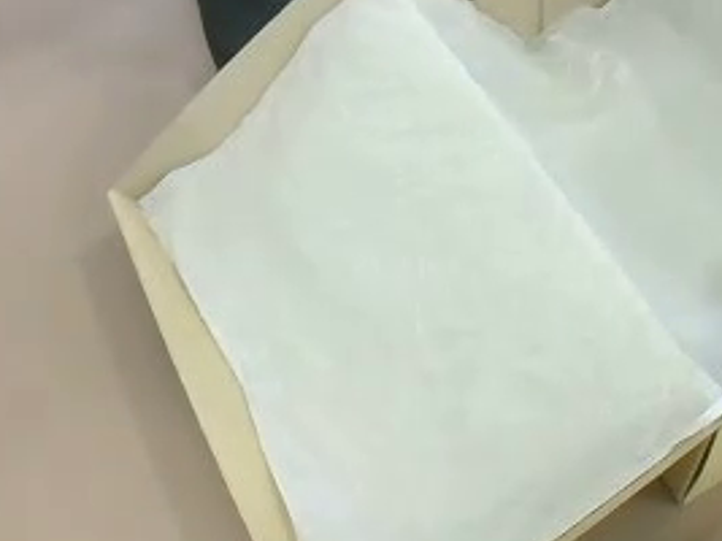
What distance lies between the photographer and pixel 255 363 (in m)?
0.545

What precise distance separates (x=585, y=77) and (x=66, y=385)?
0.373 m

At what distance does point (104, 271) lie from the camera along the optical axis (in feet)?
2.110

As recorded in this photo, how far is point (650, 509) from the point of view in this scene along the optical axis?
46.9 centimetres

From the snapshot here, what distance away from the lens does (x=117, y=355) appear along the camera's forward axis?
604mm

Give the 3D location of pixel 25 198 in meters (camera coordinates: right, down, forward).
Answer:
(-0.247, -0.053, 0.699)

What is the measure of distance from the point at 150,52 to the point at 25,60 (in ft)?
0.411

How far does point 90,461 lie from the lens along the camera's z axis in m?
0.568

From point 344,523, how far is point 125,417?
0.165 meters

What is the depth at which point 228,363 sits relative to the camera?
557 millimetres

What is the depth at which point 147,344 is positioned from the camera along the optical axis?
60.3cm

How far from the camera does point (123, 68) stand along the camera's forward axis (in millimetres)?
749

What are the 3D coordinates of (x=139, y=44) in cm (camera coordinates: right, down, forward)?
(-17.8, -17.8, 76.0)

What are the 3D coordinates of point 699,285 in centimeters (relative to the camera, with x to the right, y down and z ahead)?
(18.2, 0.8, 51.1)

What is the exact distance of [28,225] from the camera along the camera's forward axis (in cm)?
68.3
